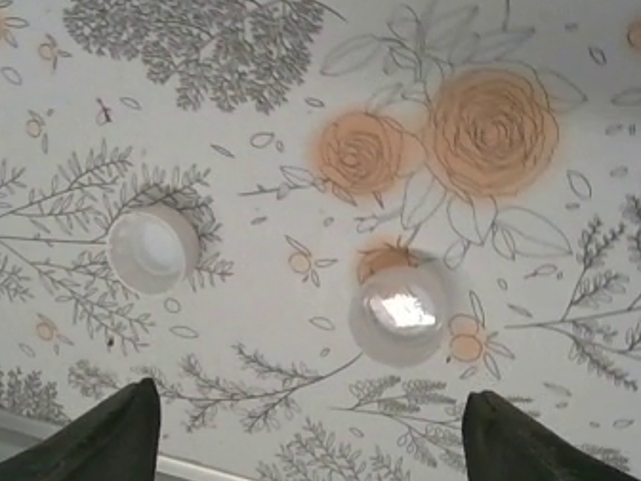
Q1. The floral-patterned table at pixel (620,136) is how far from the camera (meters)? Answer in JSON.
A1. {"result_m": 0.22}

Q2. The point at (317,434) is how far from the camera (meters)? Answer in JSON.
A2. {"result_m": 0.28}

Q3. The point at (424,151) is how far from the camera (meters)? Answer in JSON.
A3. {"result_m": 0.24}

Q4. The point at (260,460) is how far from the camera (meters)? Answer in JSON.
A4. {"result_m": 0.29}

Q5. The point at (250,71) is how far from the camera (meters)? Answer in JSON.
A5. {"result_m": 0.25}

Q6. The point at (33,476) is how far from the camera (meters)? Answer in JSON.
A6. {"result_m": 0.09}

